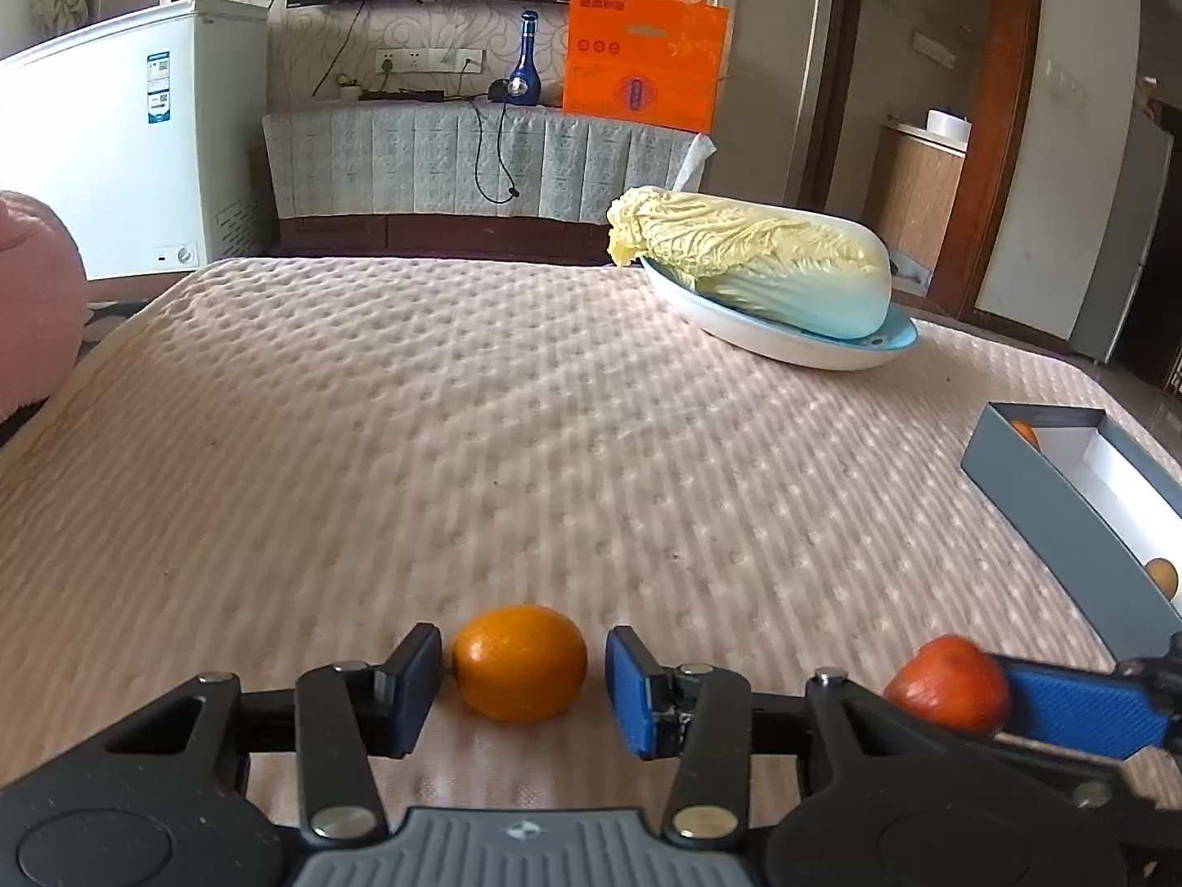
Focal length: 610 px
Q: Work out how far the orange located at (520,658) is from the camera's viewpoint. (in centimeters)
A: 14 cm
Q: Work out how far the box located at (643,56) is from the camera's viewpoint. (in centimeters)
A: 124 cm
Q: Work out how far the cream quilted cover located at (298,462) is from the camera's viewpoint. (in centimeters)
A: 23 cm
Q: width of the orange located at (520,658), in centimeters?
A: 3 cm
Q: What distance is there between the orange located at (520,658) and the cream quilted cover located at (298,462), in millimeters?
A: 136 mm
